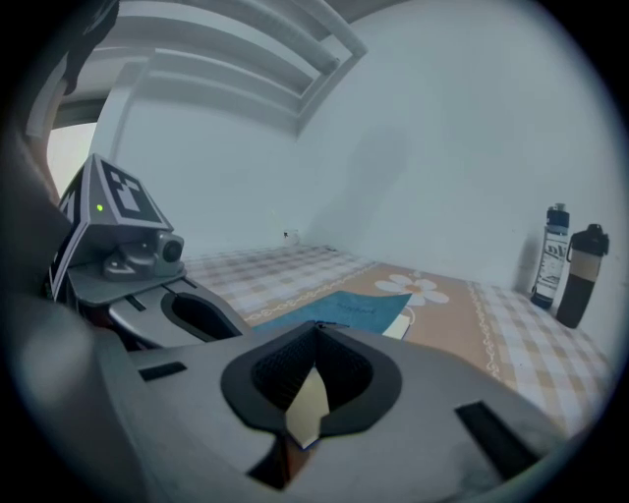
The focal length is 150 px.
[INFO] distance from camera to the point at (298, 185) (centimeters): 86.3
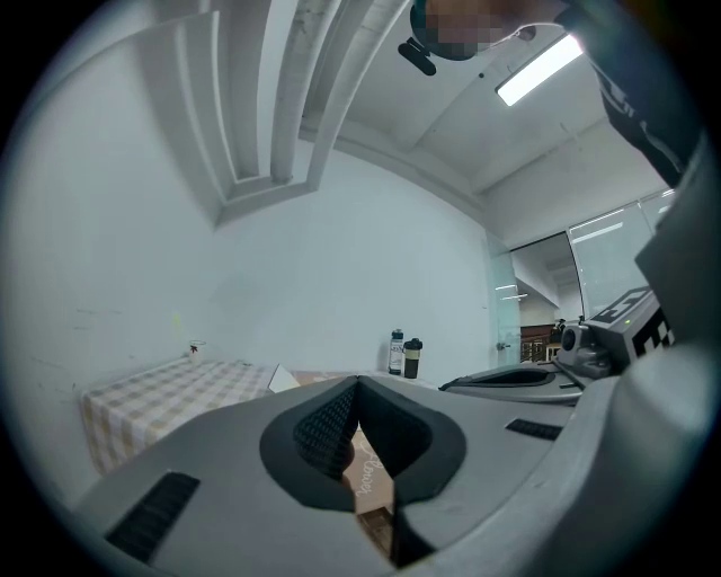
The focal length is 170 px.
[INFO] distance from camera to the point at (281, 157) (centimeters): 78.0
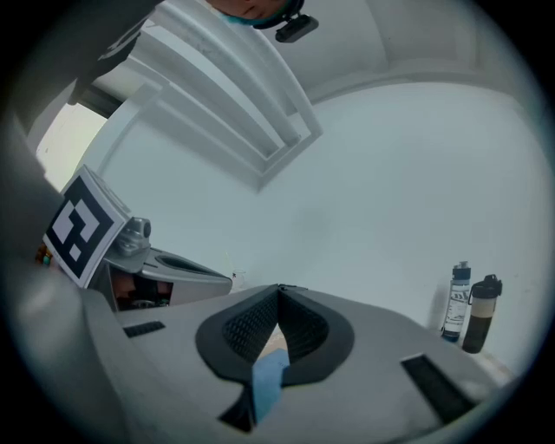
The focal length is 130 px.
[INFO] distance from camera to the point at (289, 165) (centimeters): 93.8
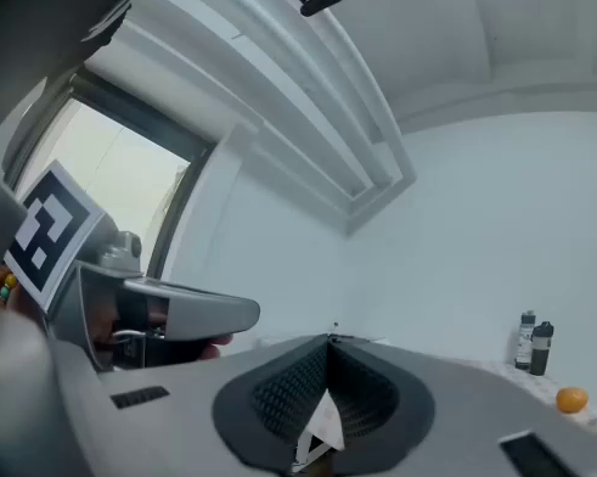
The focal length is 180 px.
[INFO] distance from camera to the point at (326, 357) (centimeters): 9.6
